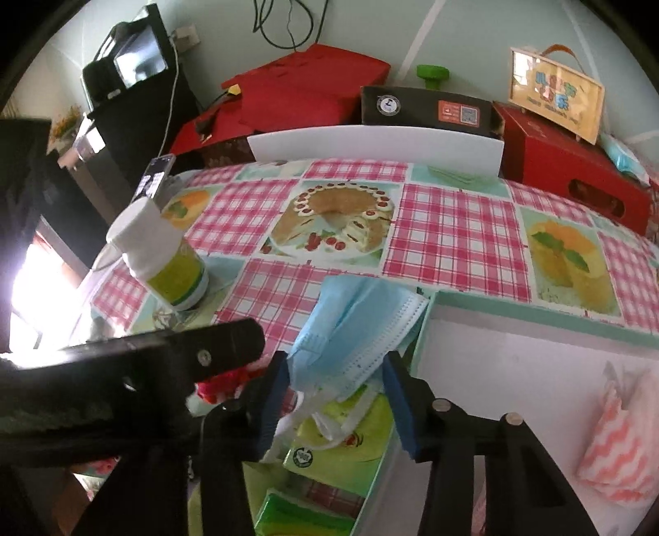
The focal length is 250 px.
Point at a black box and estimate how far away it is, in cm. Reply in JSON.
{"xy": [385, 105], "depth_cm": 26.4}
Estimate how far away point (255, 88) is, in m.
0.299
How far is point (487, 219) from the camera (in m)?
0.201
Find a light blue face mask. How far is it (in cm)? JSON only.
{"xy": [360, 319], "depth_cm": 13.6}
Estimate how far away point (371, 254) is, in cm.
20.2
